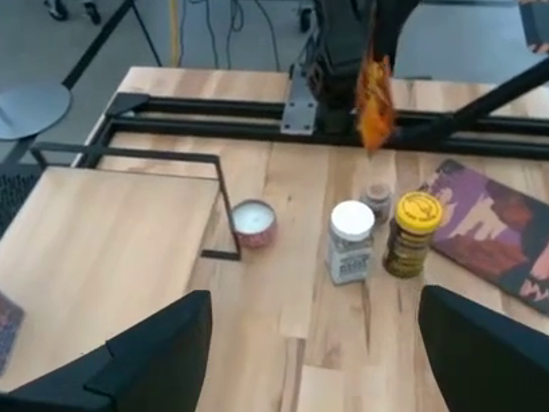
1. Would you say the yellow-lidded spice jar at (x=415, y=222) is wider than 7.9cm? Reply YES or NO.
NO
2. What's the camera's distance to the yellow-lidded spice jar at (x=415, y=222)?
0.452m
